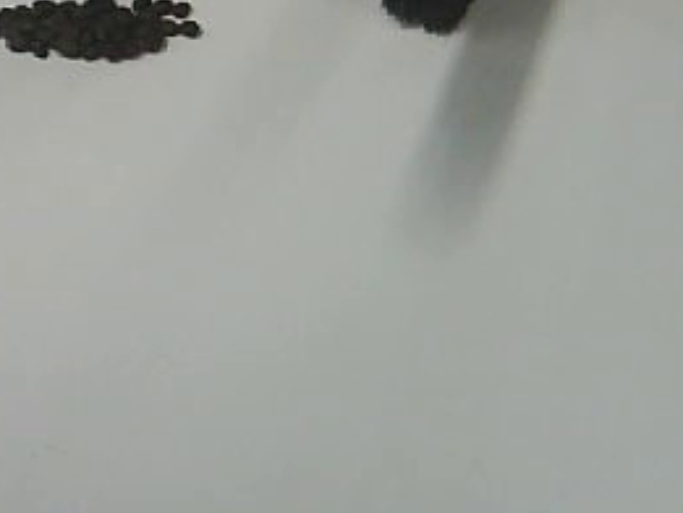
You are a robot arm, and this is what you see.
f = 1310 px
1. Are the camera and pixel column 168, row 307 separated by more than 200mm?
Yes
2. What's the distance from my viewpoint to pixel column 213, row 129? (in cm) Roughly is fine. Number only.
51
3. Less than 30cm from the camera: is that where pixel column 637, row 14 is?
No
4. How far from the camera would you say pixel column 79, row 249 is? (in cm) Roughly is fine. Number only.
47
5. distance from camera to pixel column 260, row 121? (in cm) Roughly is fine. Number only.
51
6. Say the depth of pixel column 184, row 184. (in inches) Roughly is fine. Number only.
19
